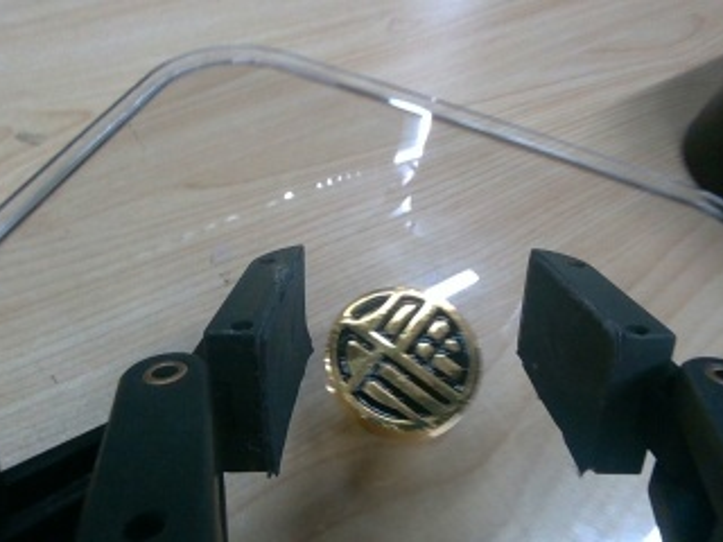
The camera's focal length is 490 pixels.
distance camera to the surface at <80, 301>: 5.4 in
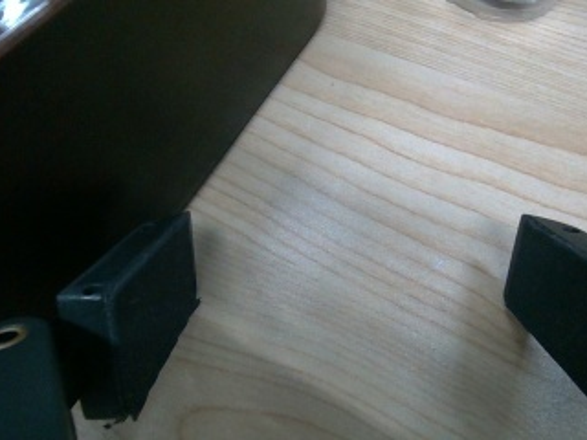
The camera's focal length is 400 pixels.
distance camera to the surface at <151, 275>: 2.8 in
